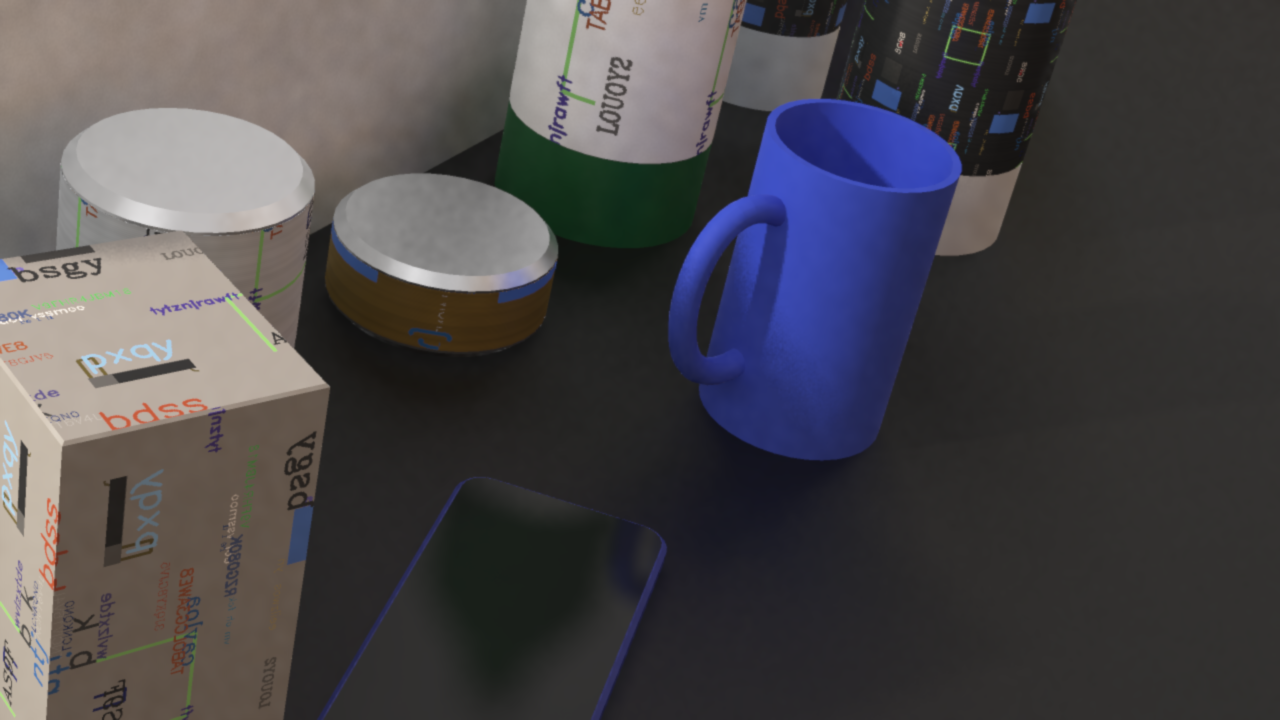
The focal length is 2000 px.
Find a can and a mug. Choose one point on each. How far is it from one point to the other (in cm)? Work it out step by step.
Can: at (440, 265), depth ≈ 72.1 cm
Mug: at (817, 277), depth ≈ 68.7 cm
Offset in the image plane ≈ 13.3 cm
Depth offset = 72.1 - 68.7 = 3.4 cm
Total distance = sqrt(offset in the image plane^2 + depth offset^2) = sqrt(13.3^2 + 3.4^2) = 13.7 cm
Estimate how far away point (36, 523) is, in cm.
46.3
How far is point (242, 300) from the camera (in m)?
0.505
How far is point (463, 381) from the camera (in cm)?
72.4
